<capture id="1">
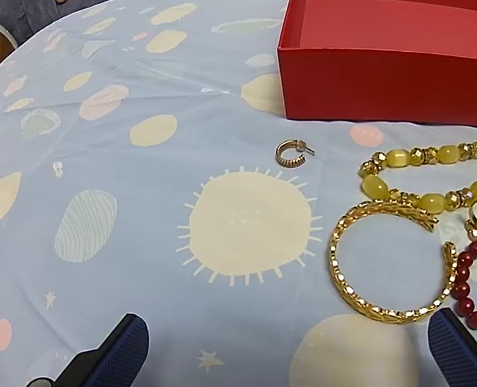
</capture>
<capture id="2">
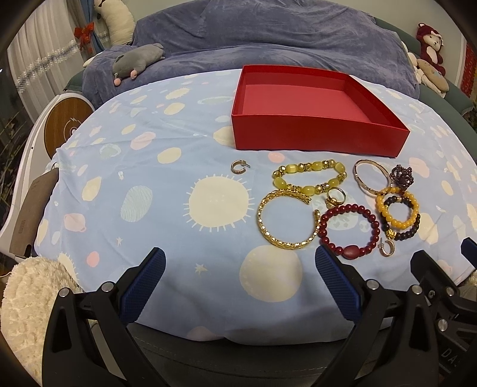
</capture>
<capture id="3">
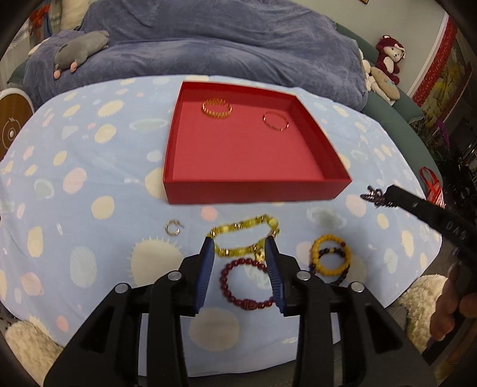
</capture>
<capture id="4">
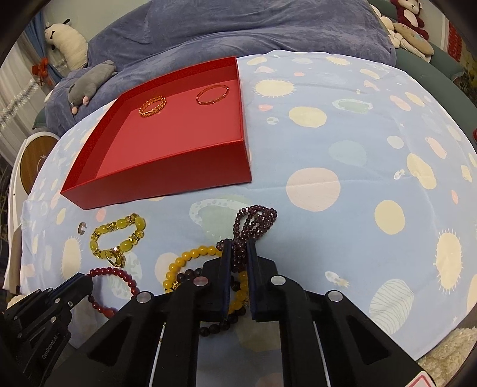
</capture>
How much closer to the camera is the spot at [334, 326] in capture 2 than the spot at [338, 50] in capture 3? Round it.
32 inches.
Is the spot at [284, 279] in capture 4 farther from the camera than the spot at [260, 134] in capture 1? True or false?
False.
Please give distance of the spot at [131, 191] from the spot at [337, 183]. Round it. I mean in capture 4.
Approximately 8 inches.
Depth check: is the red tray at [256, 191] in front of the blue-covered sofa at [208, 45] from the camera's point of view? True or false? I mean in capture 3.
True.
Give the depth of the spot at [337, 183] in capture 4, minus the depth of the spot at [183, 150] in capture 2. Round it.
-3 inches.
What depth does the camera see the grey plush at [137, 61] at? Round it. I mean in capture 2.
Approximately 30 inches.
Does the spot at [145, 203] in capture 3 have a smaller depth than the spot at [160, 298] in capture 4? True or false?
False.
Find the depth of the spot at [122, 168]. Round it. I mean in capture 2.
Approximately 9 inches.
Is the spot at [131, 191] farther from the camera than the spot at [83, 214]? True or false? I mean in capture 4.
False.
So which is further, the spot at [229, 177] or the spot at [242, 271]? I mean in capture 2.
The spot at [229, 177].
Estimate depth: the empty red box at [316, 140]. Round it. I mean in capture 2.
Approximately 8 inches.
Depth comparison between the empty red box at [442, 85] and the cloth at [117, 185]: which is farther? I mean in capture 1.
The cloth.
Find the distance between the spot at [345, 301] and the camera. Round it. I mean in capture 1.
Approximately 5 inches.
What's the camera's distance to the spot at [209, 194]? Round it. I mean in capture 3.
Approximately 8 inches.
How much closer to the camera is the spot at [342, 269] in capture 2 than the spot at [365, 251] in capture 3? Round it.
6 inches.
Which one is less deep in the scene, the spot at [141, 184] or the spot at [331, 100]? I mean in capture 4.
The spot at [141, 184].
